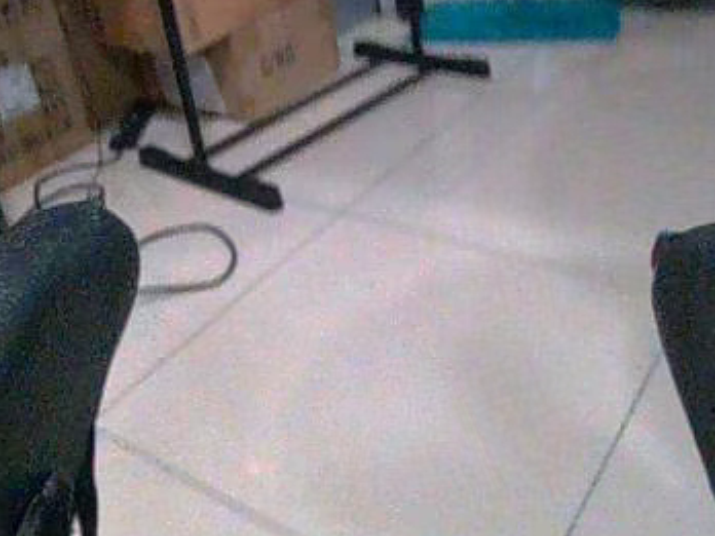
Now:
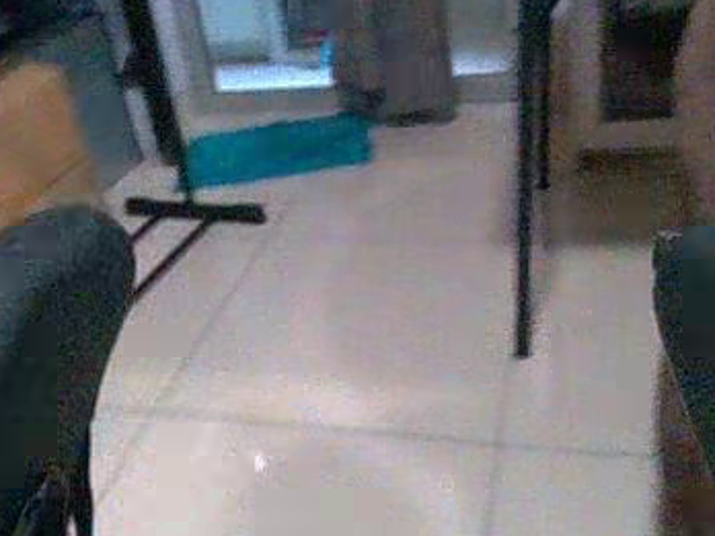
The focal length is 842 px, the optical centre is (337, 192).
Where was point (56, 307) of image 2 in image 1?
on the gripper
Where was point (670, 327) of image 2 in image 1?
on the gripper
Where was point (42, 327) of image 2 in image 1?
on the gripper
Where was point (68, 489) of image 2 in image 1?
on the gripper
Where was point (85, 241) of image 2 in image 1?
on the gripper
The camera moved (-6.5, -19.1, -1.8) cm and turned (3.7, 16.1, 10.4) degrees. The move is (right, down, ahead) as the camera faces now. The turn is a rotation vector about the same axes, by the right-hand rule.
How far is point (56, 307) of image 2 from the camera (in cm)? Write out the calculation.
In image 1: it moves with the camera, so can't triangulate
Depth by eye ≈ 7.7 cm
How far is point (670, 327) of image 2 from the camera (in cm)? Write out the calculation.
In image 1: it moves with the camera, so can't triangulate
Depth by eye ≈ 9.8 cm
